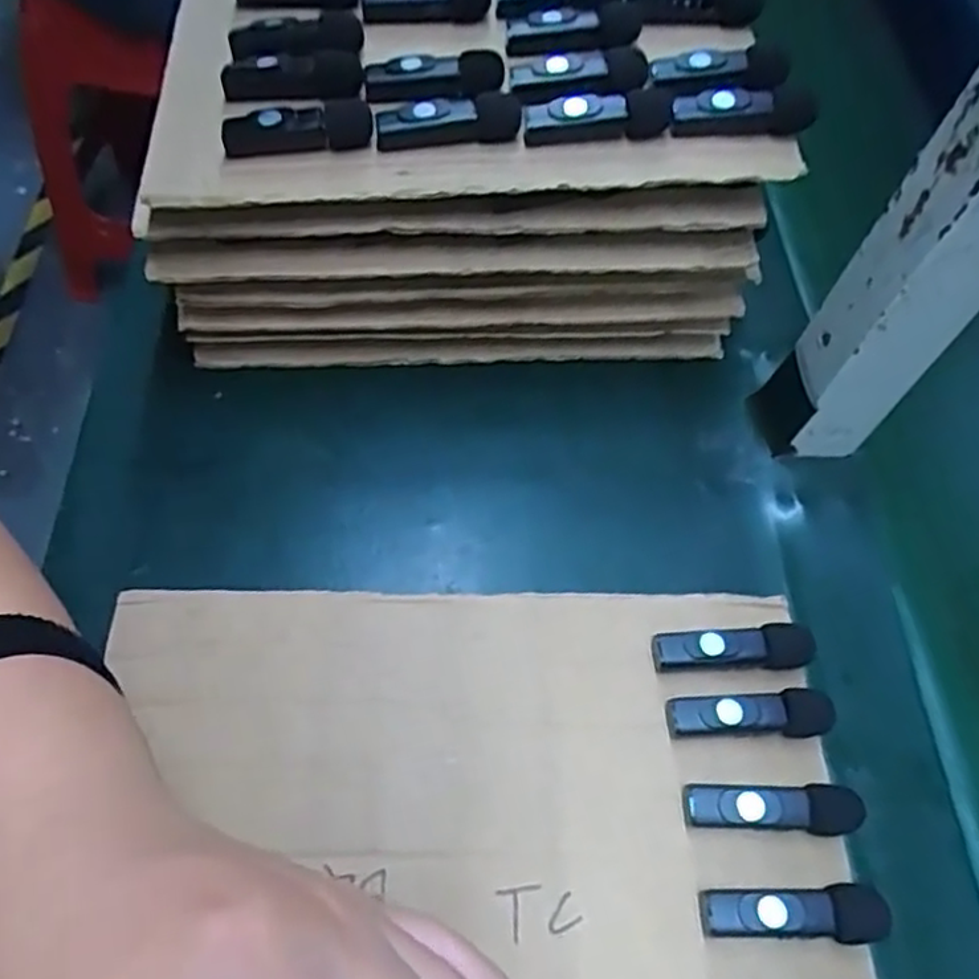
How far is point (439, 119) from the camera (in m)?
0.347
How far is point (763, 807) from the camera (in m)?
0.295
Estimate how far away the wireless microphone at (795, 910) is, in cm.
28.7
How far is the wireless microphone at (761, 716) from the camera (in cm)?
32.2
